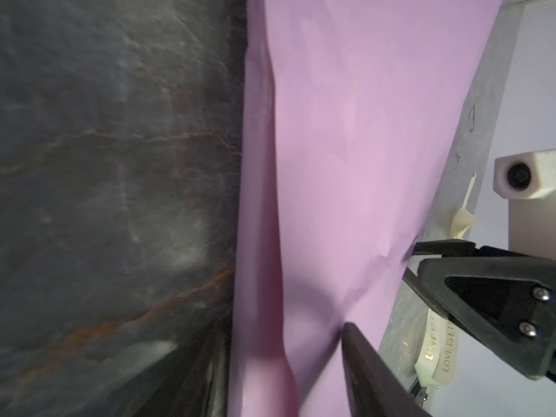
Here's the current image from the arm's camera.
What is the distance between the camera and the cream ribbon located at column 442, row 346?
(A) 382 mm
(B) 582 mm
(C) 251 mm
A

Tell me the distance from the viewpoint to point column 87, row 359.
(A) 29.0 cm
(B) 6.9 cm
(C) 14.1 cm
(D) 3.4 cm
B

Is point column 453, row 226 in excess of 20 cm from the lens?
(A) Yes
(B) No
A

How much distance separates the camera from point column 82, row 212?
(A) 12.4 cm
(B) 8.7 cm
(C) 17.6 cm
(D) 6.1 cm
D

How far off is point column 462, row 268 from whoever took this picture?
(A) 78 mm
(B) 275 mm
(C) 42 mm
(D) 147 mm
D

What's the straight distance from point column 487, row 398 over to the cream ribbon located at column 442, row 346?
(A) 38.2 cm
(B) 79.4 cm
A

